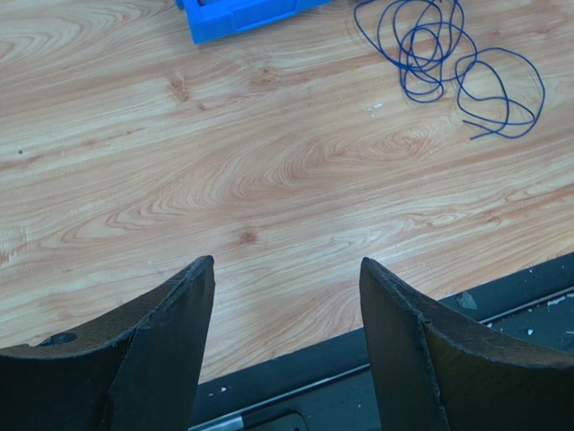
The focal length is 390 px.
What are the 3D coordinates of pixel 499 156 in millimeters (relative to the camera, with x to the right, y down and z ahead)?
(232, -64, 419)

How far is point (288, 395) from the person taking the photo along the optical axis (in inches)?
14.12

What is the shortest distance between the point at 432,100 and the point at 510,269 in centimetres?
19.9

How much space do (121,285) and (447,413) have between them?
347 millimetres

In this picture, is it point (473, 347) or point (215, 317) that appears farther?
point (215, 317)

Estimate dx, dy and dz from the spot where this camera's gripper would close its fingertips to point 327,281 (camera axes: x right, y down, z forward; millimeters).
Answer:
(40, 45, 229)

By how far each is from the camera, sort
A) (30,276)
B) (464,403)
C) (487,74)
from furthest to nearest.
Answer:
(487,74), (30,276), (464,403)

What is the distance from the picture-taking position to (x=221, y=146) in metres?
0.392

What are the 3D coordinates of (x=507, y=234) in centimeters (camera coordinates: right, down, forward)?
(23.2, 2.0, 40.4)

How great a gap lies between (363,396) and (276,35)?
1.244 feet

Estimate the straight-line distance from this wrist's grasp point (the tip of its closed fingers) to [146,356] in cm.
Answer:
7.7

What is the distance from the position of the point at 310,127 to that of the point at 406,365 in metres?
0.340

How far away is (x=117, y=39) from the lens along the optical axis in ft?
1.320

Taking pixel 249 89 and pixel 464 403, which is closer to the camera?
pixel 464 403

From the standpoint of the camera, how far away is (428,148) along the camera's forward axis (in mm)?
413

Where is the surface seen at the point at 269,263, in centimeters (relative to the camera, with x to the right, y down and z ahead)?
(-1.7, 4.7, 37.6)

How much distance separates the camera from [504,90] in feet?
1.425

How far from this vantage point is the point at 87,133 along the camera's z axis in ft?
1.254

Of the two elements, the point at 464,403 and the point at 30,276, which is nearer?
the point at 464,403

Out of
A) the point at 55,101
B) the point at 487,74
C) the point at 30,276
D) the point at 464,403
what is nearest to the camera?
the point at 464,403

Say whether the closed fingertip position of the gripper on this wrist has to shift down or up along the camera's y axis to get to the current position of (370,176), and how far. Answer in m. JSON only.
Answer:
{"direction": "up", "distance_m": 0.060}

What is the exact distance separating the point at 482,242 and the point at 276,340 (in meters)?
0.235

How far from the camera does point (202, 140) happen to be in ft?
1.286

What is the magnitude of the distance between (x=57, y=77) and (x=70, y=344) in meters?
0.408

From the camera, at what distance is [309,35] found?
424 mm

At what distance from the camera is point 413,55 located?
430 millimetres

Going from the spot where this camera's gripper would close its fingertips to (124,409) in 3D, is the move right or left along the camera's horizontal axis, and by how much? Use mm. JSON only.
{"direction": "left", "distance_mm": 29}
